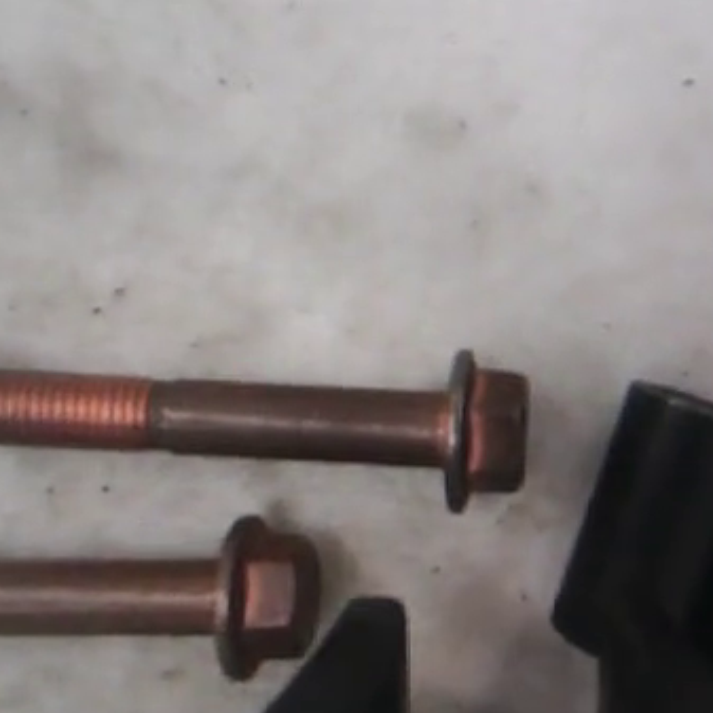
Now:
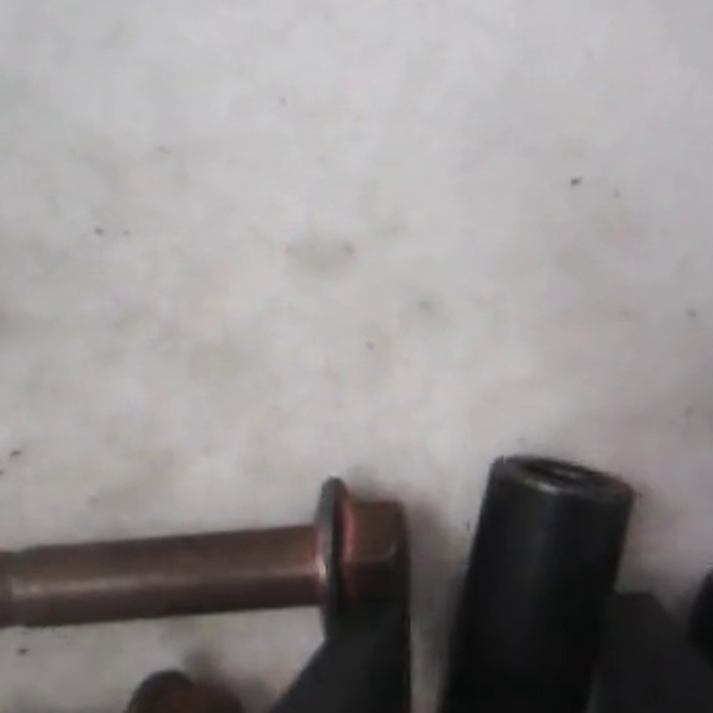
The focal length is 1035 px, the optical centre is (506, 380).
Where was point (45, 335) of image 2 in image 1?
[157, 179]
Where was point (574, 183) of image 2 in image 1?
[686, 84]
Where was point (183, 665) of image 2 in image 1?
[263, 512]
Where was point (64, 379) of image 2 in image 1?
[171, 224]
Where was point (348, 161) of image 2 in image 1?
[473, 41]
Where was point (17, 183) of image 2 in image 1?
[144, 23]
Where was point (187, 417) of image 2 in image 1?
[289, 274]
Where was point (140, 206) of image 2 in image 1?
[265, 61]
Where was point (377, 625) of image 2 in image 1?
on the gripper
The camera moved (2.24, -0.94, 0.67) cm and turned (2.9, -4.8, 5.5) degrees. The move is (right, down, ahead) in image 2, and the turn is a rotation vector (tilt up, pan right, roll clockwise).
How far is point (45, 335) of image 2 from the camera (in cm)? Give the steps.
Same point in image 1: (157, 179)
Lens distortion: small
Corrected for the turn = (157, 179) rotated by (-2.9, 4.8, -5.5) degrees = (239, 266)
Parallax in x = 239 − 45 = 194 px
Pixels from centre = 239 − 506 = -267 px
Depth = (focal length × move right − pixels from centre × move ahead) ÷ parallax = (1035 × 2.24 − (-267) × 0.67) ÷ 194 = (2318.4 − (-178.89)) ÷ 194 = 2497.29 ÷ 194 = 12.9 cm
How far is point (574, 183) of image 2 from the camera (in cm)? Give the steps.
Same point in image 1: (686, 84)
Lens distortion: small
Corrected for the turn = (686, 84) rotated by (-2.9, 4.8, -5.5) degrees = (747, 115)
Parallax in x = 747 − 574 = 173 px
Pixels from centre = 747 − 506 = 241 px
Depth = (focal length × move right − pixels from centre × move ahead) ÷ parallax = (1035 × 2.24 − 241 × 0.67) ÷ 173 = (2318.4 − 161.47) ÷ 173 = 2156.93 ÷ 173 = 12.5 cm
